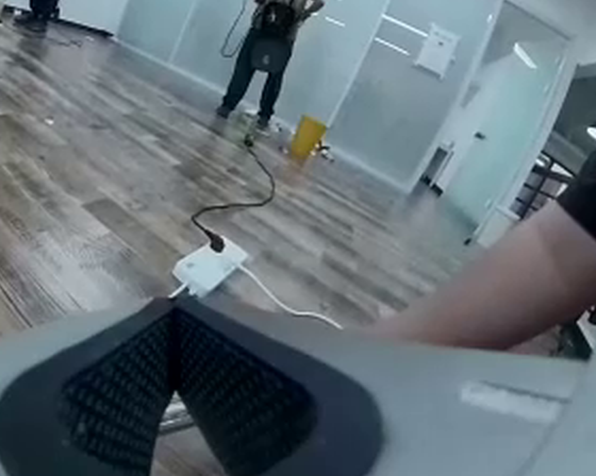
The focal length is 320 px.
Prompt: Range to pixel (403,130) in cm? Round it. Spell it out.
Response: three hundred forty-nine centimetres

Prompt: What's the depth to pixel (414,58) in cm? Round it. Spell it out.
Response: three hundred twenty-four centimetres

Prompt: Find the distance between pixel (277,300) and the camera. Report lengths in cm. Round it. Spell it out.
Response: eighty-five centimetres

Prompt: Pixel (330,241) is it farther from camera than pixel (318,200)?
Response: nope

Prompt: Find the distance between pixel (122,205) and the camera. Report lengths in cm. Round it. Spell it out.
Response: seventy-three centimetres

